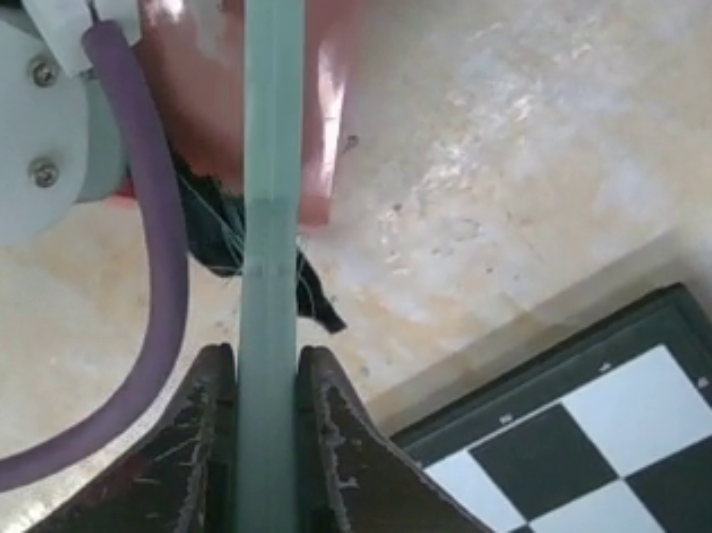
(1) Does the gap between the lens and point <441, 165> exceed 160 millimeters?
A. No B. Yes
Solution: B. Yes
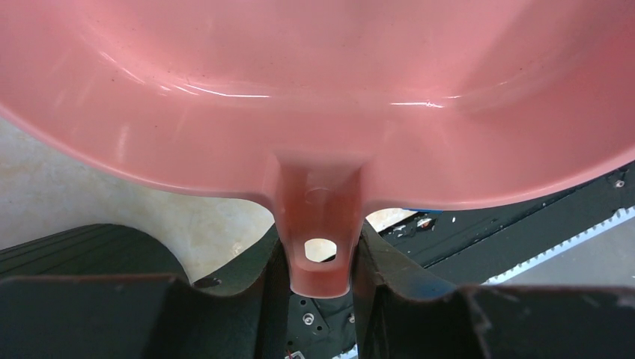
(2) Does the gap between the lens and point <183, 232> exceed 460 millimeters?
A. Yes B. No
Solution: B. No
